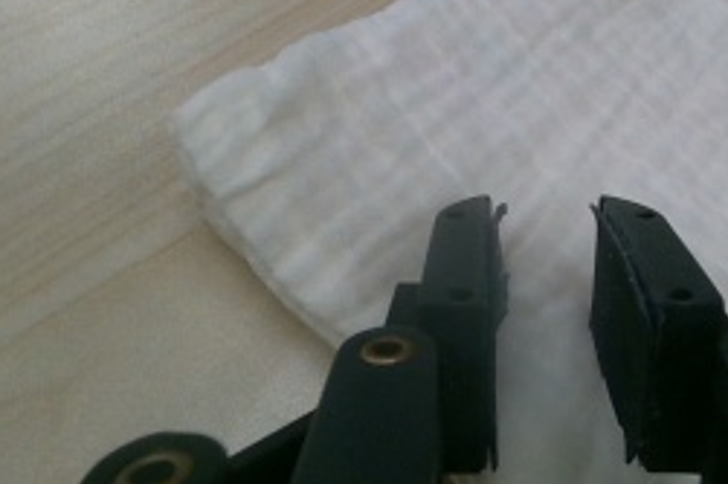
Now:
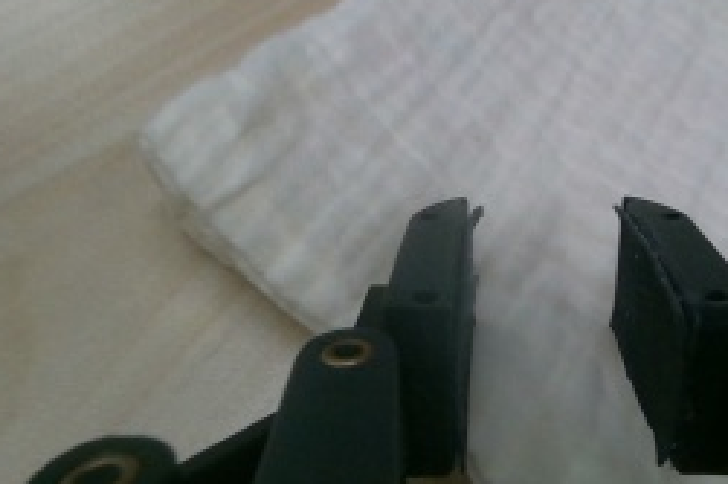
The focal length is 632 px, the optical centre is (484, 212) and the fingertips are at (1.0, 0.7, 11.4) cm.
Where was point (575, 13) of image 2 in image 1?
[640, 33]
